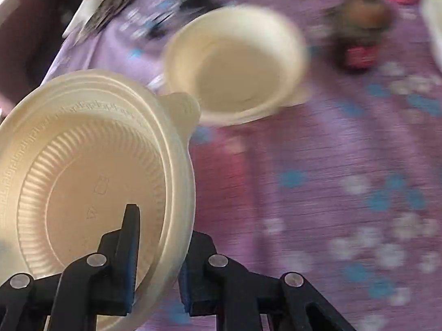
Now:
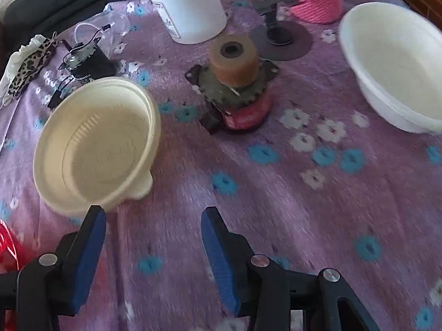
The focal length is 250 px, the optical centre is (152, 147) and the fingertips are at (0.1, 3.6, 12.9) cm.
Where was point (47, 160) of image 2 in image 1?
[176, 71]
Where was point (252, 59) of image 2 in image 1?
[382, 11]
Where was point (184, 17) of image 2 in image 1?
out of view
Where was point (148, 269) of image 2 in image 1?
[291, 183]
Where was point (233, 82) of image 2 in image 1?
[371, 24]
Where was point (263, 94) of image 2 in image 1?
[381, 41]
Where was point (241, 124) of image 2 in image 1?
[366, 62]
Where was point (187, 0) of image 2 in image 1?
out of view
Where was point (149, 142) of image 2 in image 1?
[296, 65]
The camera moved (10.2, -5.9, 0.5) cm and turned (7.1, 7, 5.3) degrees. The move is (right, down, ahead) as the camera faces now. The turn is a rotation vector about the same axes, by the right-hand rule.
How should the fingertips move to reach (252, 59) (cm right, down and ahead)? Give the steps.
Match in image 1: (382, 11)
Lens distortion: too large to triangulate
Depth ≈ 14.3 cm
Right of the camera ≈ 6.4 cm
Down from the camera ≈ -5.6 cm
From the fingertips = (right, down, depth) − fingertips = (6.4, -5.6, 14.3) − (0.1, 3.6, 12.9) = (6.3, -9.2, 1.4) cm
Would closing now pinch that exact spot? no
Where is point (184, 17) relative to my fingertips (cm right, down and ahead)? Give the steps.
Match in image 1: out of view, so can't triangulate
Depth ≈ 28.0 cm
Right of the camera ≈ 4.0 cm
Down from the camera ≈ -16.3 cm
From the fingertips = (right, down, depth) − fingertips = (4.0, -16.3, 28.0) − (0.1, 3.6, 12.9) = (3.9, -19.9, 15.1) cm
Would closing now pinch that exact spot? no
